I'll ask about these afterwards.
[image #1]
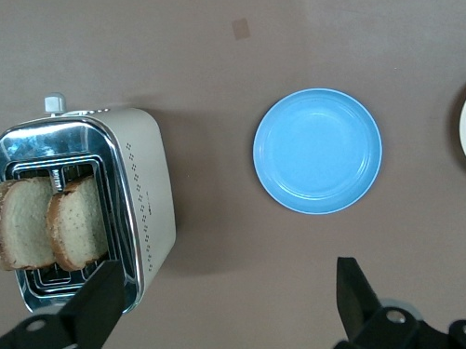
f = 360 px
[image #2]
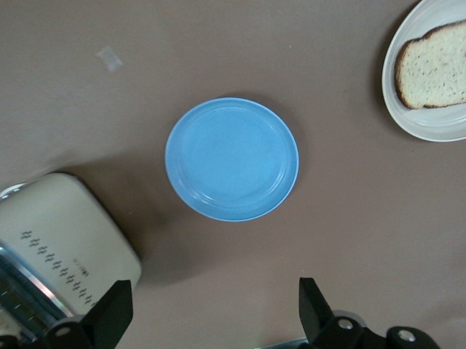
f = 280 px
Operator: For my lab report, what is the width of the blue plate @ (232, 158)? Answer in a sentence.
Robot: Measured across, the blue plate @ (232, 158) comes to 20.1 cm.
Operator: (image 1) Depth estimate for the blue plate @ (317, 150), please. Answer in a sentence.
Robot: The estimated depth of the blue plate @ (317, 150) from the camera is 57.4 cm.
